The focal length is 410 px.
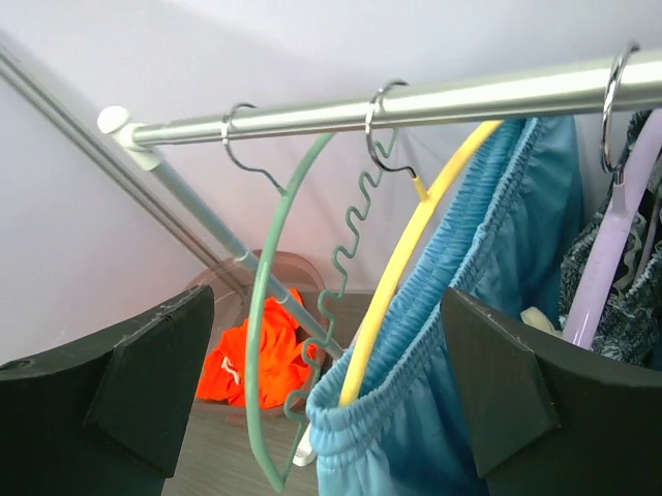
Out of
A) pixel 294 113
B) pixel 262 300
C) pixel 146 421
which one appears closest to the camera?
pixel 146 421

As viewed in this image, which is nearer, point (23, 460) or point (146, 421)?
point (23, 460)

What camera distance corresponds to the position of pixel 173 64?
0.566 m

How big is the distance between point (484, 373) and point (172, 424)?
3.44 inches

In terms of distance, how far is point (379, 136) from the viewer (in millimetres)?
542

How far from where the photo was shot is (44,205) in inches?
27.92

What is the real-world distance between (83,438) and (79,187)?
822 millimetres

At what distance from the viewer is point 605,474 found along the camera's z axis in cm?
6.4

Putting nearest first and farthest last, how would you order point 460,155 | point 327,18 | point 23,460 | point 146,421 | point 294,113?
point 23,460 → point 146,421 → point 294,113 → point 460,155 → point 327,18

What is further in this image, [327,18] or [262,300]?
[327,18]

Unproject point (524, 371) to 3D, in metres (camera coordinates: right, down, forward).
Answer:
(0.041, 0.026, 0.085)

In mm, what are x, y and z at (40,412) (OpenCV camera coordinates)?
(-45, 26, 62)

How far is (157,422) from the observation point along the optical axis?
0.103m

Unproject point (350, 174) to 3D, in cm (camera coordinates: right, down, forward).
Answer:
(2.7, -11.2, 61.9)

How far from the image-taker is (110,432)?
8.2 cm

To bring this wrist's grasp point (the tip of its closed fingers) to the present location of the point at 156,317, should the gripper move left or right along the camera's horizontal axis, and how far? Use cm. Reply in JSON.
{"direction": "left", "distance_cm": 4.4}

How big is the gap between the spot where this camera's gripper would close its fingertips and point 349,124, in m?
0.108

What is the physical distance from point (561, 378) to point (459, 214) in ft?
0.848

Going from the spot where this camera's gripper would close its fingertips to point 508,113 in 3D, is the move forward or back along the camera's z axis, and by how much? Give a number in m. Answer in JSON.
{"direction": "forward", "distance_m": 0.022}

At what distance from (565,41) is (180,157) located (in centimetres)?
61.9

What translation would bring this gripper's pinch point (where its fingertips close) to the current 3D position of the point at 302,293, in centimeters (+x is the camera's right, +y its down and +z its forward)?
(-6.6, 8.8, 77.7)

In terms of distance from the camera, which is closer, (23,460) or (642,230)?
(23,460)

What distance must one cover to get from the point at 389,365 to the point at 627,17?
35.3cm

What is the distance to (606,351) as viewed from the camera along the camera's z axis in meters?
0.254

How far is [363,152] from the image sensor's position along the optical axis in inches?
22.63

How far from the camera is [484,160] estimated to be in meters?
0.341

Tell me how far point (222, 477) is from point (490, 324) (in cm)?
78.9
